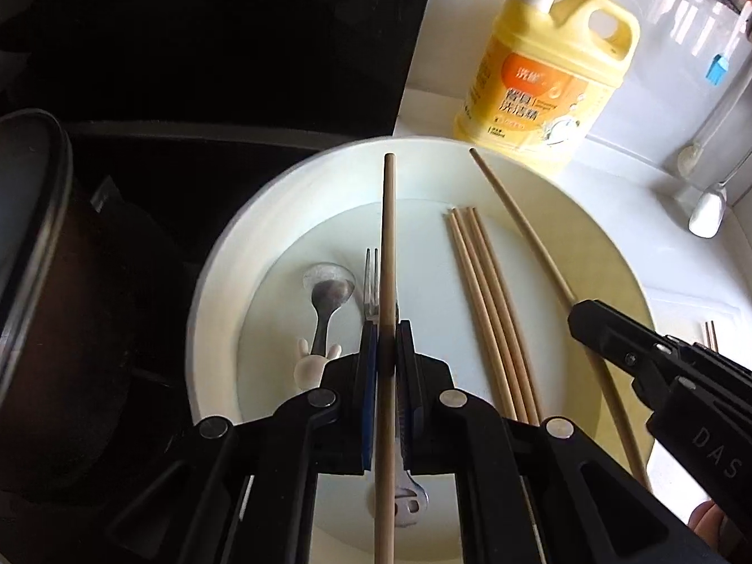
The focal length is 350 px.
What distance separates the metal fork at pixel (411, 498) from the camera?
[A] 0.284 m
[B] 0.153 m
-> [B] 0.153 m
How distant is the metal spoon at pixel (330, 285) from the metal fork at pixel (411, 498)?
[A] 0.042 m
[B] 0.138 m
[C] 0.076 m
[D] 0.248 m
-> [B] 0.138 m
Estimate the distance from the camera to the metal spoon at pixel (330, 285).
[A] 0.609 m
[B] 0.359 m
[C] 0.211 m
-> [C] 0.211 m
